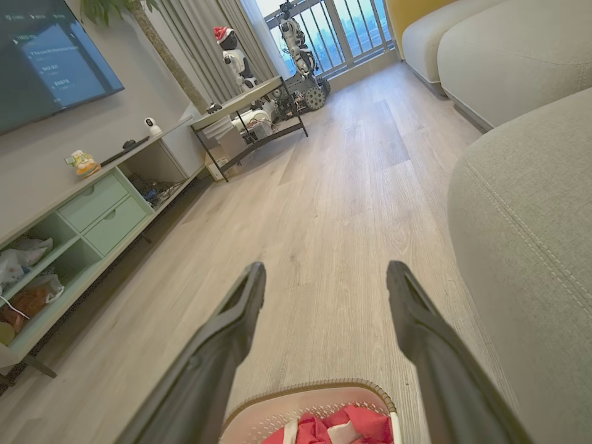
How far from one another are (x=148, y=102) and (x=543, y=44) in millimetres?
2857

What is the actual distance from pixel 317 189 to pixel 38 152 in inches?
63.73

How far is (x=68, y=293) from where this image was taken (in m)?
1.459

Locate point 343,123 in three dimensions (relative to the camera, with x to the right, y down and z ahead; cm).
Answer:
(35.1, -72.5, 225.4)

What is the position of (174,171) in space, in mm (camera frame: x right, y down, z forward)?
(-859, -357, 2282)

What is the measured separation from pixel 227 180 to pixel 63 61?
4.185 feet

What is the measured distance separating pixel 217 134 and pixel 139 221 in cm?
89.1

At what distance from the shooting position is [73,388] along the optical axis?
3.758ft

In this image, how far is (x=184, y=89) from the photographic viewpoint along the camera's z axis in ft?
9.356

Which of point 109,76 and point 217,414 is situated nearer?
point 217,414

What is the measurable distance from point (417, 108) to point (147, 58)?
2490 mm

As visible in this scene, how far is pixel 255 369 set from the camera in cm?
77.6

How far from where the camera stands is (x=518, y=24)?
0.832 metres

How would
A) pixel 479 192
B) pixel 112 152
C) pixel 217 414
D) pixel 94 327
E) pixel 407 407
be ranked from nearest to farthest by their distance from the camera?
pixel 217 414
pixel 479 192
pixel 407 407
pixel 94 327
pixel 112 152

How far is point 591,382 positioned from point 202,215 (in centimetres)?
203.1

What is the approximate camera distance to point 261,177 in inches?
83.55

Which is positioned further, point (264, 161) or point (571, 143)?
point (264, 161)

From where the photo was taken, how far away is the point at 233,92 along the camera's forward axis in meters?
3.503

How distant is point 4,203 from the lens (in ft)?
5.307

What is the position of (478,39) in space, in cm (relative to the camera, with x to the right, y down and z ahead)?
(60.0, -60.3, 95.3)

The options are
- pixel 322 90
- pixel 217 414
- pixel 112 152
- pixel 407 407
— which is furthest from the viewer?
pixel 322 90

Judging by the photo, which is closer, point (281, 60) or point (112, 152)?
point (112, 152)

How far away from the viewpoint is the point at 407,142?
143.2 centimetres
